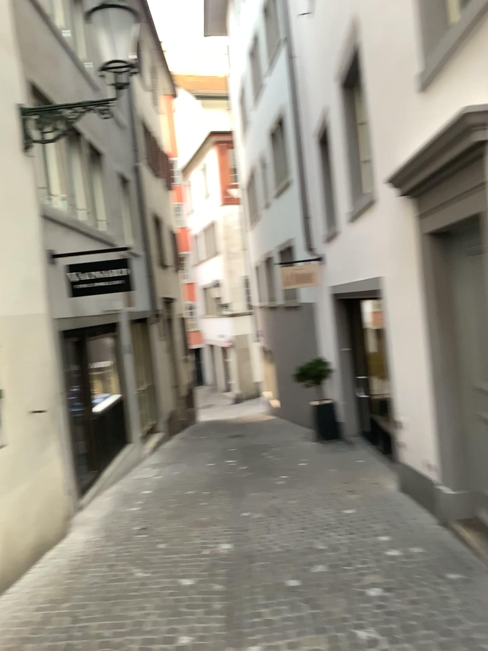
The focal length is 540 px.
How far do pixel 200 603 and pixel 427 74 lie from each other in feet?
12.8

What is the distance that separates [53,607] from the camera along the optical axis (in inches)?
141

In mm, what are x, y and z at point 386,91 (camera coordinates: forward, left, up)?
(4617, -1198, 1966)

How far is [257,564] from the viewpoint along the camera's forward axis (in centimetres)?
408

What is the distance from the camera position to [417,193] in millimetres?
4336

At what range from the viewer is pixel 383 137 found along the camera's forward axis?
4793mm

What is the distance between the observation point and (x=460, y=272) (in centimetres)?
416

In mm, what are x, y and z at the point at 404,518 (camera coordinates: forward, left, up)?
(4727, -1381, -1693)

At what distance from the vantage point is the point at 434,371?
4391mm

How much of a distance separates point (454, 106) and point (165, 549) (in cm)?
394

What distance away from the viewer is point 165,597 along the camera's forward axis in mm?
3648

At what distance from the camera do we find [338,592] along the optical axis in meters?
3.48

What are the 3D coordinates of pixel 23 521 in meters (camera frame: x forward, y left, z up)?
(4.24, 1.73, -1.54)

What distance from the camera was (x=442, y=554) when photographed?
3889 mm

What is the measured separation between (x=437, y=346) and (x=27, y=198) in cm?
375
